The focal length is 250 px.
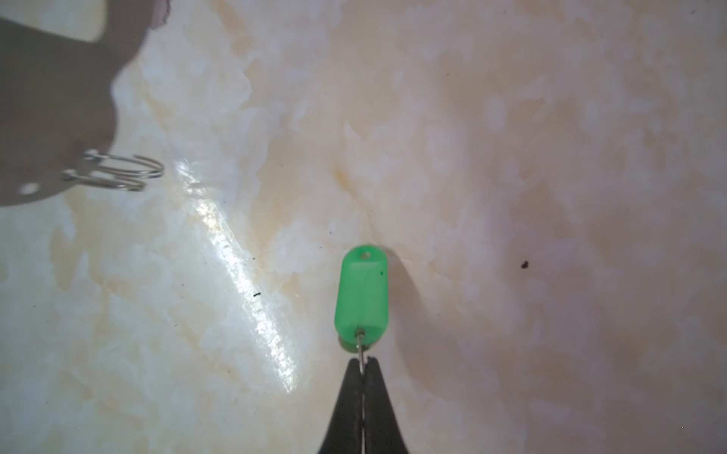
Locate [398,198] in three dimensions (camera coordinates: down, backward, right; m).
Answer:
(-0.014, -0.132, 0.019)

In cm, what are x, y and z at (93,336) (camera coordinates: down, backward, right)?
(5.2, -13.0, -13.7)

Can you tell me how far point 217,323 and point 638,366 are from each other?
231mm

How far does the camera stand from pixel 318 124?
12.9 cm

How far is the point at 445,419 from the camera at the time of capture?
13.8 cm

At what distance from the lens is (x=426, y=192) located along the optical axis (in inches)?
5.23

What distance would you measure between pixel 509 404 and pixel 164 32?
0.254m

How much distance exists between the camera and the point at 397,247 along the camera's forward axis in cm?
13.3

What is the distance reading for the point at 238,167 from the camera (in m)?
0.129

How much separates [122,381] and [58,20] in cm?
17.0

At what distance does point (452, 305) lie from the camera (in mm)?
136

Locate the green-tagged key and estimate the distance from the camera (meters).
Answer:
(362,294), 0.108 meters

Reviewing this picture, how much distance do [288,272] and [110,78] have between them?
0.124 m

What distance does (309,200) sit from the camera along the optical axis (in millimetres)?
131

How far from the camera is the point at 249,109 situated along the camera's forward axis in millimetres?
128
